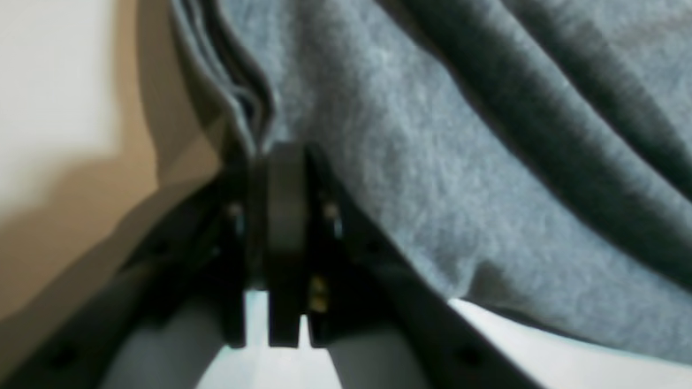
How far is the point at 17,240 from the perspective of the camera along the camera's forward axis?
0.10m

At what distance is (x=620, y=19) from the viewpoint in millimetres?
196

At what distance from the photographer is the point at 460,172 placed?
15.6 cm

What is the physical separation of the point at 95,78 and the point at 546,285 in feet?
0.50

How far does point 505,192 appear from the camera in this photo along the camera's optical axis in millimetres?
167

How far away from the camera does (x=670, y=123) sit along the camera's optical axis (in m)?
0.21

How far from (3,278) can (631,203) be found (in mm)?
199

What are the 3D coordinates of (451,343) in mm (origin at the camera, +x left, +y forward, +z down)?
(-14, 67, 20)

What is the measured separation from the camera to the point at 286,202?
9.7 cm

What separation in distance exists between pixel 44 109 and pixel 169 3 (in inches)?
1.68

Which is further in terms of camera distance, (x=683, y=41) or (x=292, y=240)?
(x=683, y=41)

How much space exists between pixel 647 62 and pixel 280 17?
0.15 metres

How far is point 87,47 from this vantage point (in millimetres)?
115

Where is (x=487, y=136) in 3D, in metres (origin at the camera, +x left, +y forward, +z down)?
(-0.045, 0.167, -0.019)

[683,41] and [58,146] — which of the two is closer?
[58,146]

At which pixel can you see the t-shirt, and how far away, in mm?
[492, 53], 160 mm

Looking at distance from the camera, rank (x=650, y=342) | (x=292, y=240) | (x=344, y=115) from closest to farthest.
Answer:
(x=292, y=240) < (x=344, y=115) < (x=650, y=342)

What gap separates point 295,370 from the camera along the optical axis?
13.9 centimetres
